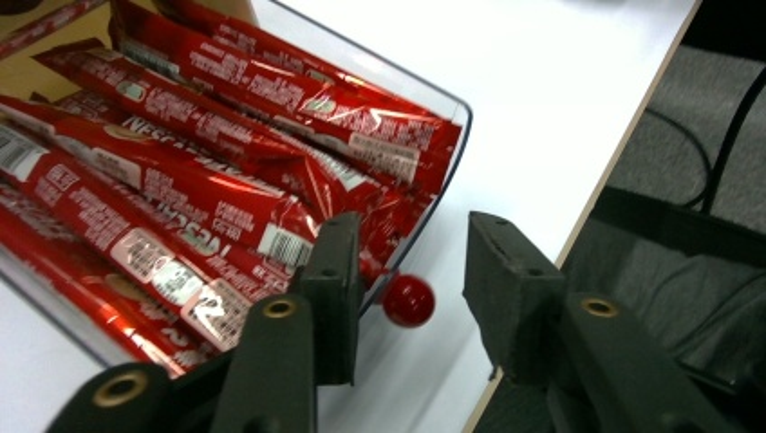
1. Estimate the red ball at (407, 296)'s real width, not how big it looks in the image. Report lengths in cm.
1.7
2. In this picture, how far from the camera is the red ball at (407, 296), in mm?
124
